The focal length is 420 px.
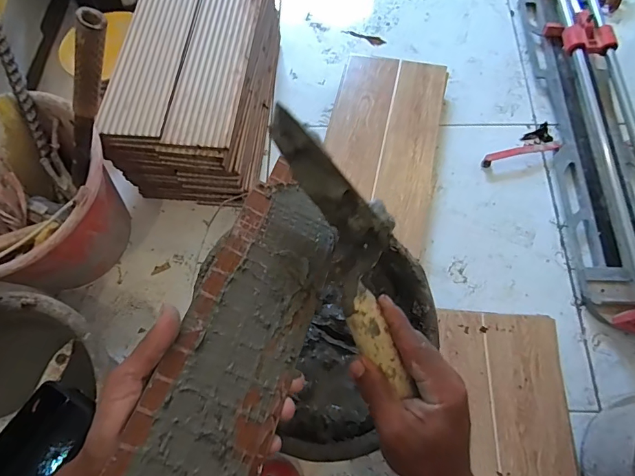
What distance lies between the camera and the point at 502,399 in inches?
22.95

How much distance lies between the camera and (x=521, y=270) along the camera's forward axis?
26.88 inches

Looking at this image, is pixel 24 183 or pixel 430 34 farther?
pixel 430 34

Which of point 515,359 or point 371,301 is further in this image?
point 515,359

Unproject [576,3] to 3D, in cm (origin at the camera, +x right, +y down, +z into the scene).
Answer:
(50.8, -46.0, 82.7)

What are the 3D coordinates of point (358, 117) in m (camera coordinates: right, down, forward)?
(0.075, -0.219, 0.763)

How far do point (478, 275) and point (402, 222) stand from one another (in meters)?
0.150

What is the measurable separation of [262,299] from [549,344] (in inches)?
18.54

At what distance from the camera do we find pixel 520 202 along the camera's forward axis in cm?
72.6

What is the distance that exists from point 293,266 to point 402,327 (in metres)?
0.111

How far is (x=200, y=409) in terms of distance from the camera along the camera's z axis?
12.06 inches

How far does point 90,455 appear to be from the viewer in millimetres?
286

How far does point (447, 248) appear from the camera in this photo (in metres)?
0.697

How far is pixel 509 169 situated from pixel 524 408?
0.398 m

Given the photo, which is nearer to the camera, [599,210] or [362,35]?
[599,210]

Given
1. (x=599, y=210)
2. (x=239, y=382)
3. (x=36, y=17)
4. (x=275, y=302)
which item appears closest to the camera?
(x=239, y=382)

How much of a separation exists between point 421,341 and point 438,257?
36.9 cm

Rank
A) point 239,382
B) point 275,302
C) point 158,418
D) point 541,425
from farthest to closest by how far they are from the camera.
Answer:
point 541,425 > point 275,302 > point 239,382 > point 158,418

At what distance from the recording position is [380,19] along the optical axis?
91.9 centimetres

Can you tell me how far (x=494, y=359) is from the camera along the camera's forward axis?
60.5cm

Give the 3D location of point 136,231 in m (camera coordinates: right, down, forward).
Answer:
(-0.320, -0.012, 0.744)

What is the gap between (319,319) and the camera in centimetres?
50.8

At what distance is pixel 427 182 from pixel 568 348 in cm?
33.0
